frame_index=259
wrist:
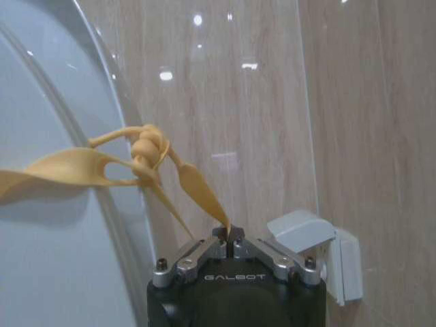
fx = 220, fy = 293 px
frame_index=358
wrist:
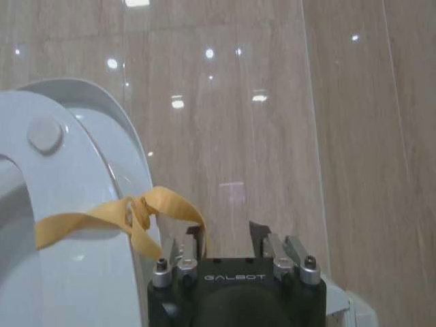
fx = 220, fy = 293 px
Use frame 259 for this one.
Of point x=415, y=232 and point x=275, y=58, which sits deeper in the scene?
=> point x=275, y=58
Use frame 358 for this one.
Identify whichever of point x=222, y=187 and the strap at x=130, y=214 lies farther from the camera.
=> point x=222, y=187
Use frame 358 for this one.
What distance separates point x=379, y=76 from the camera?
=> approximately 0.335 m
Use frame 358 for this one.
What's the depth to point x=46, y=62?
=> approximately 0.572 m
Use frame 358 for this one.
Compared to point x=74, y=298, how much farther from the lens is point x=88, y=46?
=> approximately 0.411 m
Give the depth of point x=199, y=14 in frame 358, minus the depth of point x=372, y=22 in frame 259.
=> 0.255 m
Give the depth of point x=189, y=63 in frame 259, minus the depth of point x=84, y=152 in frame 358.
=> 0.352 m
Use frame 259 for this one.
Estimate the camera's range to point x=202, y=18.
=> approximately 0.576 m
